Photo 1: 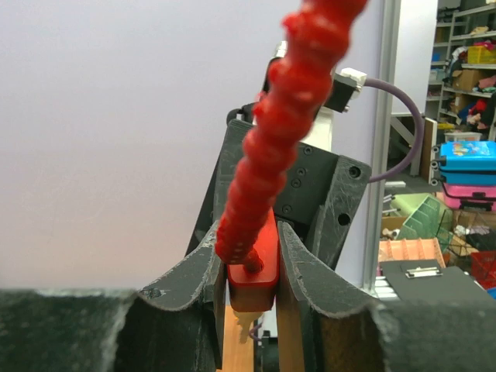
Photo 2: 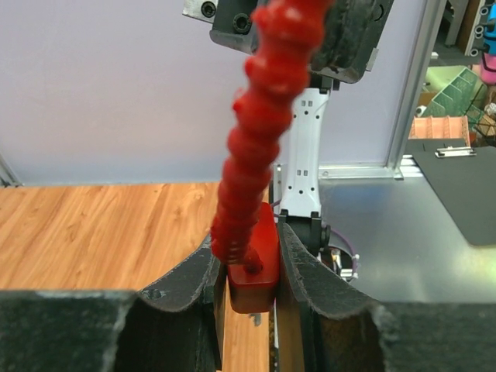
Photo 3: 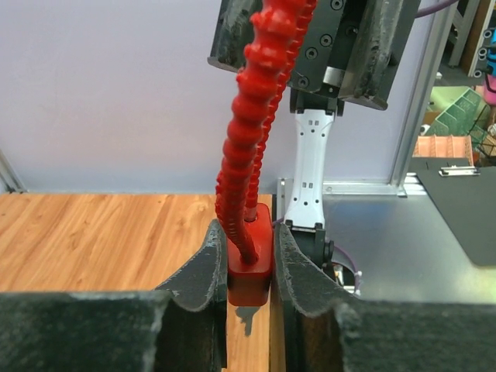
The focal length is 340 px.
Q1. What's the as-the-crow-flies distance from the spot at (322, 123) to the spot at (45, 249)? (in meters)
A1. 0.630 m

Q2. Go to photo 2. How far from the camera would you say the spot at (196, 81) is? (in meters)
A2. 0.726 m

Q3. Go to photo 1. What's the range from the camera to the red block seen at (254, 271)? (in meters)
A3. 0.111 m

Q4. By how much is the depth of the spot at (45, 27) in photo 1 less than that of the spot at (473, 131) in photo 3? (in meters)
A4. 1.333 m

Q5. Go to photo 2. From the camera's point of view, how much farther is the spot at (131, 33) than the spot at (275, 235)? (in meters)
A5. 0.548 m

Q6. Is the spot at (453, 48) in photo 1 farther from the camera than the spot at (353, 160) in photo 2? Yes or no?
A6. Yes

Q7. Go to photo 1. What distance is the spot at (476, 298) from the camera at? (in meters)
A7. 0.809 m

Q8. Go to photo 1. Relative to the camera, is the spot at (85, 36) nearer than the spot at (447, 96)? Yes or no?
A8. Yes

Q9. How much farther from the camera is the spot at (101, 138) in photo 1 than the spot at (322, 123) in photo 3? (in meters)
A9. 0.239 m

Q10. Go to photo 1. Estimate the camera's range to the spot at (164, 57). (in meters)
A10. 0.711 m

